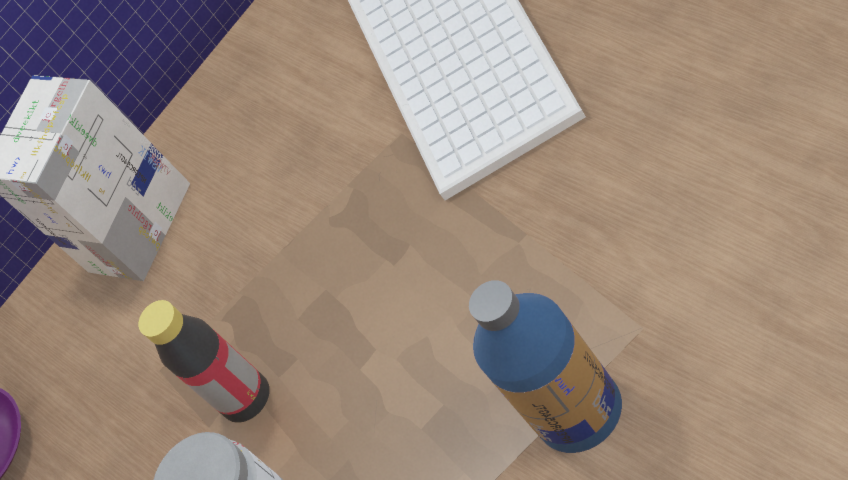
The bottle @ (543, 367) appears at a camera distance of 1.11 meters.
The box @ (88, 177) appears at a camera distance of 1.40 meters.
The point at (214, 372) appears at a camera distance of 1.29 meters.
The point at (211, 356) appears at a camera distance of 1.28 meters.
The point at (772, 227) appears at a camera distance of 1.23 meters.
The point at (178, 432) appears at a camera distance of 1.37 meters.
